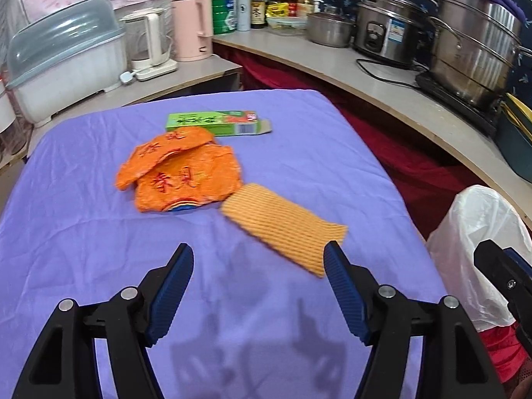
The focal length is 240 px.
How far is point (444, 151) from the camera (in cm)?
42.5
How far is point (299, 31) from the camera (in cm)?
80.1
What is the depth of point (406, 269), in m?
0.231
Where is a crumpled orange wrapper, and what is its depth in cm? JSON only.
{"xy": [179, 175], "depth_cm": 28.8}
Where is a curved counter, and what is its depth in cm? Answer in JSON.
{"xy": [391, 86], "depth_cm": 51.9}
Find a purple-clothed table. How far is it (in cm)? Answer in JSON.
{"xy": [75, 233], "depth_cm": 23.8}
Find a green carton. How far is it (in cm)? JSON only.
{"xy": [218, 123], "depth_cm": 36.4}
